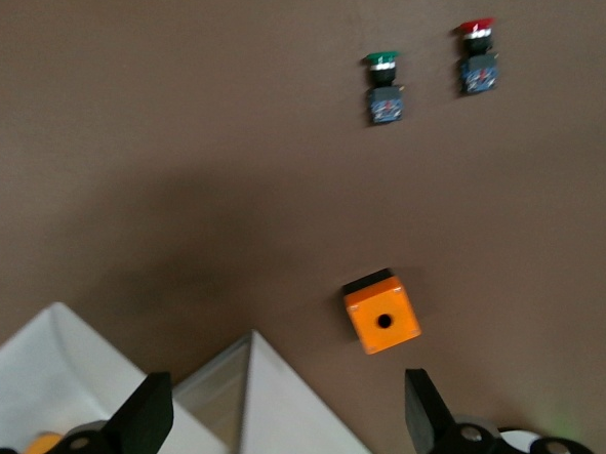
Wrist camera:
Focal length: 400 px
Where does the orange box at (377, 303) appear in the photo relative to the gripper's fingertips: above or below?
Above
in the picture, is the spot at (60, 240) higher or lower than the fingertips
Higher
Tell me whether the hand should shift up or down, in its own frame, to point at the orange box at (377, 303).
Down
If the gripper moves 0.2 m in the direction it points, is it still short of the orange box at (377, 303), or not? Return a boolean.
True
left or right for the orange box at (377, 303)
Right
